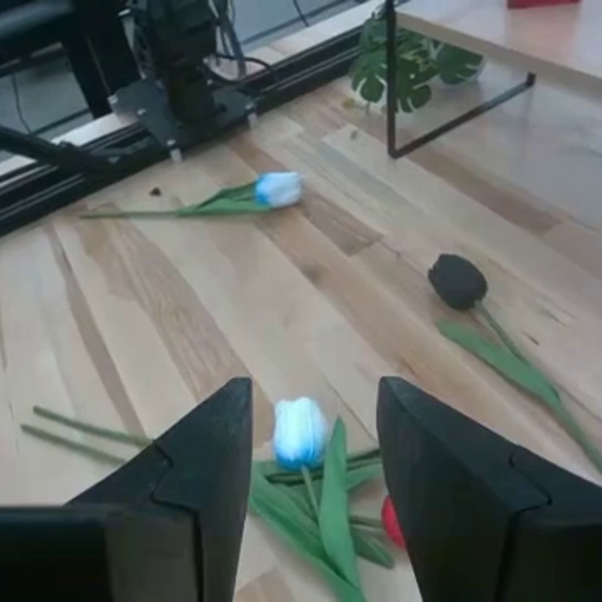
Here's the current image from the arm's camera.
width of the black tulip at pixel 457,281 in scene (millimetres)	42
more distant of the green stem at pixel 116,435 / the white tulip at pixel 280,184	white tulip
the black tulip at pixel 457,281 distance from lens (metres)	0.40
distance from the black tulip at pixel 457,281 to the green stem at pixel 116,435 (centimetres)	28
